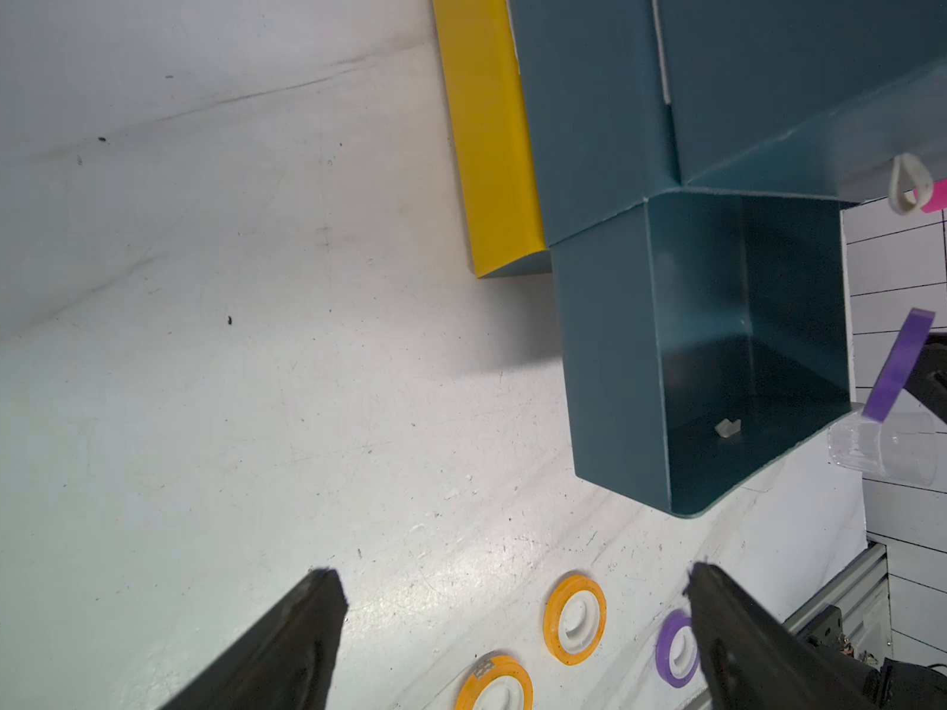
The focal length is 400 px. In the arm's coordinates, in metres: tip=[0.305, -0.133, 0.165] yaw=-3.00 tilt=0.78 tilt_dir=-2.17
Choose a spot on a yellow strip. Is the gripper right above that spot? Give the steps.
Yellow strip: pixel (474, 31)
Spot straight below the gripper: (351, 473)
Gap right in the picture ≈ 0.046 m
Gap up in the picture ≈ 0.221 m
Picture right, in the arm's axes = (cos(yaw), sin(yaw)) = (cos(-3.00), sin(-3.00)) = (-0.990, -0.141)
Picture up, in the arm's axes = (-sin(yaw), cos(yaw)) = (0.141, -0.990)
Move = gap right × picture right + gap up × picture up = 0.046 × (-0.990, -0.141) + 0.221 × (0.141, -0.990) = (-0.014, -0.225) m
Goal = tip + move = (0.305, -0.133) + (-0.014, -0.225) = (0.291, -0.358) m
Distance to move = √((-0.014)² + (-0.225)²) = 0.225 m
Lined up (within 0.02 m)? 0.225 ≥ 0.02, so no
